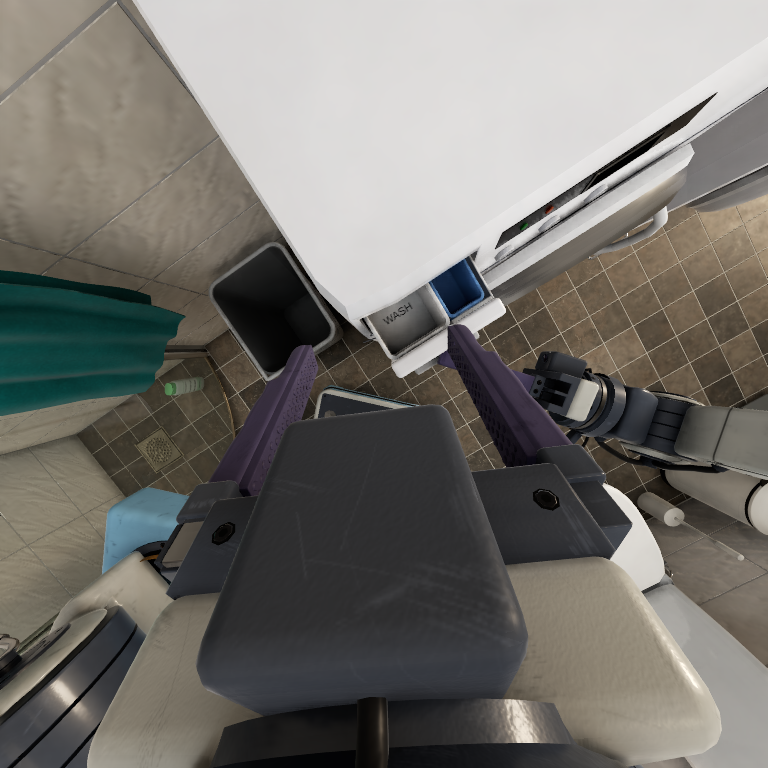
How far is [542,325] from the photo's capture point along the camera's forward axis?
1308mm

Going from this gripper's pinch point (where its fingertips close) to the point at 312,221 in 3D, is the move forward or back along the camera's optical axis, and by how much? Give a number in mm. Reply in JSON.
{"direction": "forward", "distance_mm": 55}

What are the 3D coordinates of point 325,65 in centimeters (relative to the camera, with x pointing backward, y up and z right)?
(-20.7, 24.0, -4.4)

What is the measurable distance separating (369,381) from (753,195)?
1190 mm

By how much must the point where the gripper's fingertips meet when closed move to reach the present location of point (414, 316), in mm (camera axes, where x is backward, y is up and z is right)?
(-139, 53, 36)

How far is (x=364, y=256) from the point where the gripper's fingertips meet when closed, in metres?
0.102

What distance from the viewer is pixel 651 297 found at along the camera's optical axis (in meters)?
1.279

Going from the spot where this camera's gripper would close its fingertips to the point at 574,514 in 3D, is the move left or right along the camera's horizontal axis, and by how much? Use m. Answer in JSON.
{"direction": "right", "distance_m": 0.038}

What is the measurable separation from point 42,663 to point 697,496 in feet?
6.500

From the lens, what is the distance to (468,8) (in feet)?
0.655

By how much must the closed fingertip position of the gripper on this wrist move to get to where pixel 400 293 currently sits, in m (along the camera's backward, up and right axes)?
(-0.069, 0.056, 0.016)

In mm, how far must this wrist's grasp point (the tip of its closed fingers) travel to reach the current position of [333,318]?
1057

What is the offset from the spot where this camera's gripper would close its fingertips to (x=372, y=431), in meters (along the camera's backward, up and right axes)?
(0.121, -0.030, 0.000)

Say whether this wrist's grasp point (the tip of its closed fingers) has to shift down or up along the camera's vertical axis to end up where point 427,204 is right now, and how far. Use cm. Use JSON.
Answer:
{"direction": "up", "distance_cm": 12.1}

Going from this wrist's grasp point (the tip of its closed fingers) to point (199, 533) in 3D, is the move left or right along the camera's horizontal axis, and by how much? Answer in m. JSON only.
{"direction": "left", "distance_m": 0.038}

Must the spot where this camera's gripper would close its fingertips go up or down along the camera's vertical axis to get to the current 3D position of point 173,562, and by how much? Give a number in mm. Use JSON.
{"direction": "down", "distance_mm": 63}

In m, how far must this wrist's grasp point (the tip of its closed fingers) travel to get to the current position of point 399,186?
0.144

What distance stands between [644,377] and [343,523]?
181.4 centimetres

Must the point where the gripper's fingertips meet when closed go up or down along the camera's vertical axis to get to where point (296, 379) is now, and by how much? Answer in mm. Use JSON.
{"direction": "down", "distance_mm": 20}

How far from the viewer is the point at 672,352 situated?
1311 millimetres
